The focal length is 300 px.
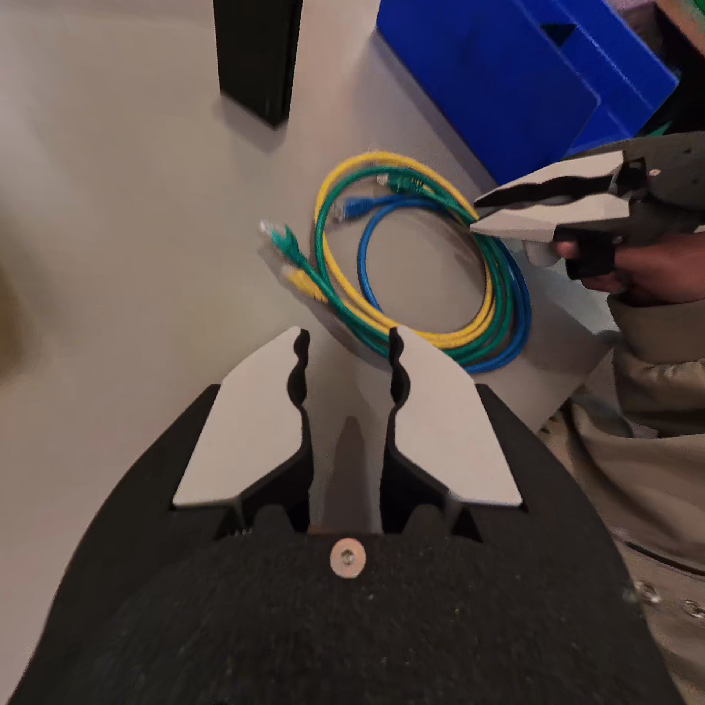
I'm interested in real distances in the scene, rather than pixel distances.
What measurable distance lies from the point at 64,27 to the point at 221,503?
365 mm

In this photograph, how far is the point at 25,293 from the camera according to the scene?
0.16m

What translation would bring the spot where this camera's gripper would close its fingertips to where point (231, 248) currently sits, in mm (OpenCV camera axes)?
(-83, -62, 63)

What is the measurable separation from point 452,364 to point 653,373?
0.881 ft

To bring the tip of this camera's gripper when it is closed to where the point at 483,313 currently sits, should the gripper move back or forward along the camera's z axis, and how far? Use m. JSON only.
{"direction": "forward", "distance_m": 0.110}

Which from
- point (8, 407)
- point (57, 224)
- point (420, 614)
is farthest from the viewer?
point (57, 224)

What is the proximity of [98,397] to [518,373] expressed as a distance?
0.29 metres

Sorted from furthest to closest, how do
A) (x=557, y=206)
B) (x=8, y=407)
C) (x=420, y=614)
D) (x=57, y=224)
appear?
(x=557, y=206), (x=57, y=224), (x=8, y=407), (x=420, y=614)

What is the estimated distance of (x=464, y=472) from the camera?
6.7 cm

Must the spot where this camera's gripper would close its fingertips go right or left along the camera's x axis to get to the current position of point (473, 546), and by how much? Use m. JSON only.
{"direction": "right", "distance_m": 0.022}

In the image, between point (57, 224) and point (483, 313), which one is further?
point (483, 313)

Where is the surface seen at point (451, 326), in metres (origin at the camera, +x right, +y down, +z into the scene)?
(0.082, -0.021, 0.245)

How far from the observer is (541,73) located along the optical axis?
0.25 m

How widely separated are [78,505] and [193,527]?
134 mm

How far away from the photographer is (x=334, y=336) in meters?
0.21

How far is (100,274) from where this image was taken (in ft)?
0.57

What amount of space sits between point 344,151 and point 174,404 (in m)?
0.26

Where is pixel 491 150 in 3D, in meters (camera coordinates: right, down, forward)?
(0.150, -0.218, 0.319)

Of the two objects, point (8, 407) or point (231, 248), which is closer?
point (8, 407)

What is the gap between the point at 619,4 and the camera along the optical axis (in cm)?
128.2

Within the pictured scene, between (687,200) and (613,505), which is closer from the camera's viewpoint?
(687,200)

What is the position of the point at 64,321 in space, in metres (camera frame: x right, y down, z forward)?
(-0.157, -0.017, 0.161)

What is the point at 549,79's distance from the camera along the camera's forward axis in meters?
0.25

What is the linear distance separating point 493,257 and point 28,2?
1.332 ft

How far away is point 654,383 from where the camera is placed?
9.85 inches

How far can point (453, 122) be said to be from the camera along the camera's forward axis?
0.34m

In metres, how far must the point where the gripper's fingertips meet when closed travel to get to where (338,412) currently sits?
0.07
